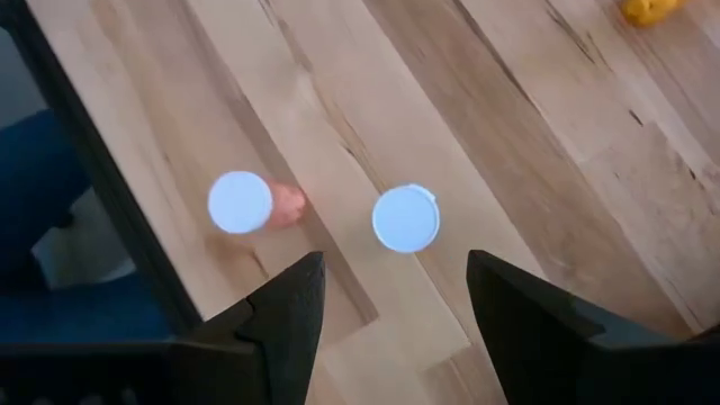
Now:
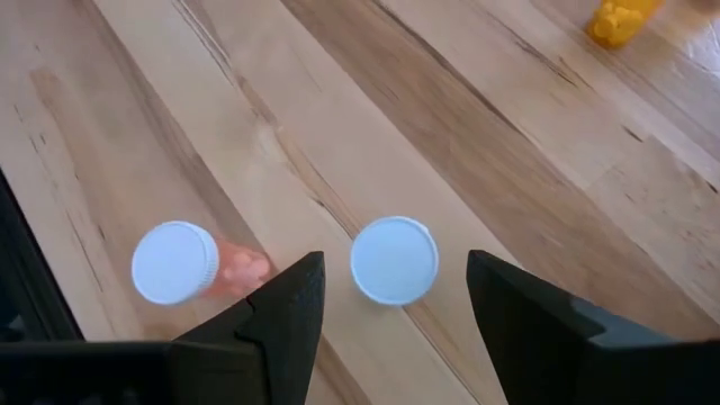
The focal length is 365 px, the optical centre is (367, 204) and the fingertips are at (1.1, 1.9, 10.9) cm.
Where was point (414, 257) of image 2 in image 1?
[421, 221]
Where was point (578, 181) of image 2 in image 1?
[576, 156]
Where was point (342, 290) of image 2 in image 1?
[364, 232]
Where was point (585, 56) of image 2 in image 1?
[612, 33]
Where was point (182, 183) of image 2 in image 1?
[231, 121]
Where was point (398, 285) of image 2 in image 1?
[407, 239]
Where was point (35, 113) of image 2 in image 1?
[98, 42]
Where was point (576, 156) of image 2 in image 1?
[579, 133]
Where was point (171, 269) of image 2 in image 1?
[240, 209]
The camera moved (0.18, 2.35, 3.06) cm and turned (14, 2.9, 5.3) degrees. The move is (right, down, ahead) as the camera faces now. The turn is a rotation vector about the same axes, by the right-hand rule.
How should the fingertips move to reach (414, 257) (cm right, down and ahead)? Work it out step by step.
In image 1: (421, 221)
Lens distortion: small
Without the rotation = (421, 221) rotated by (-14, -2.9, -5.3) degrees = (410, 308)
Disparity in y = 308 − 257 = 51 px
Pixels from centre = 308 − 204 = 104 px
Depth = (focal length × move down − pixels from centre × move ahead) ÷ disparity = (365 × 2.35 − 104 × 3.06) ÷ 51 = (857.75 − 318.24) ÷ 51 = 539.51 ÷ 51 = 10.6 cm
Right of the camera = (x − centre x) × depth ÷ focal length = (414 − 367) × 10.6 ÷ 365 = 1.4 cm
Down from the camera = (y − centre y) × depth ÷ focal length = (257 − 204) × 10.6 ÷ 365 = 1.5 cm
Offset = (right, down, depth) − fingertips = (1.4, 1.5, 10.6) − (1.1, 1.9, 10.9) = (0.3, -0.4, -0.3) cm
Would closing now pinch that exact spot? yes
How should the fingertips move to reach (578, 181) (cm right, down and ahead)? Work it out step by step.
In image 1: (576, 156)
Lens distortion: small
Without the rotation = (576, 156) rotated by (-14, -2.9, -5.3) degrees = (550, 228)
Disparity in y = 228 − 181 = 47 px
Pixels from centre = 228 − 204 = 24 px
Depth = (focal length × move down − pixels from centre × move ahead) ÷ disparity = (365 × 2.35 − 24 × 3.06) ÷ 47 = (857.75 − 73.44) ÷ 47 = 784.31 ÷ 47 = 16.7 cm
Right of the camera ≈ 9.8 cm
Down from the camera ≈ -1.1 cm
Offset = (right, down, depth) − fingertips = (9.8, -1.1, 16.7) − (1.1, 1.9, 10.9) = (8.7, -3.0, 5.8) cm
Would closing now pinch that exact spot? no
